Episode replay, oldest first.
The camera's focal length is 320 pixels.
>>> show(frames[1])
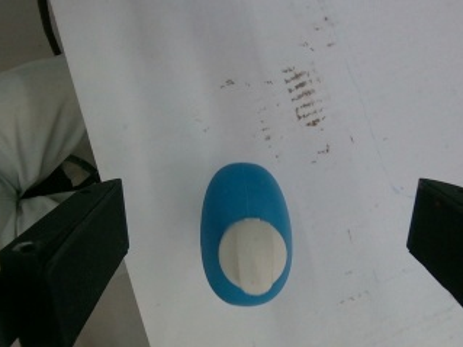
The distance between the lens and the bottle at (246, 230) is 15.0 cm.
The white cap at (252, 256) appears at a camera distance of 14.2 cm.
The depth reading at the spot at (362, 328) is 33.7 cm.
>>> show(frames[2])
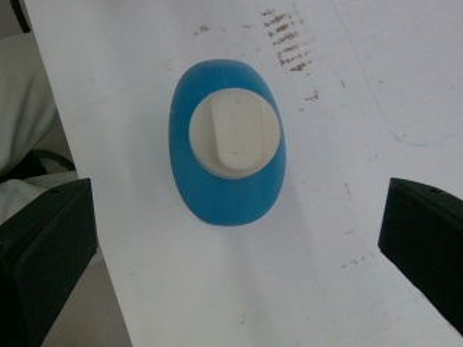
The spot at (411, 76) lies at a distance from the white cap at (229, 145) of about 30.8 cm.
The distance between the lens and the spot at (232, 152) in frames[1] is 34.4 cm.
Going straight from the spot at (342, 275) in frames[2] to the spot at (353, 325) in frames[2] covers 4.6 cm.
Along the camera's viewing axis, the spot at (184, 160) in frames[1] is 34.1 cm out.
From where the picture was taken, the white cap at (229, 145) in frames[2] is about 10.3 cm away.
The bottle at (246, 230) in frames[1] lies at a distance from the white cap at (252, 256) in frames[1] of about 1.3 cm.
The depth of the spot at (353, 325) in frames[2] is 29.7 cm.
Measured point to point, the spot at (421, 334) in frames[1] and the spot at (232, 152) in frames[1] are 28.8 cm apart.
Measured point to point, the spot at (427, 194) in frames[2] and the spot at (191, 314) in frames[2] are 24.9 cm apart.
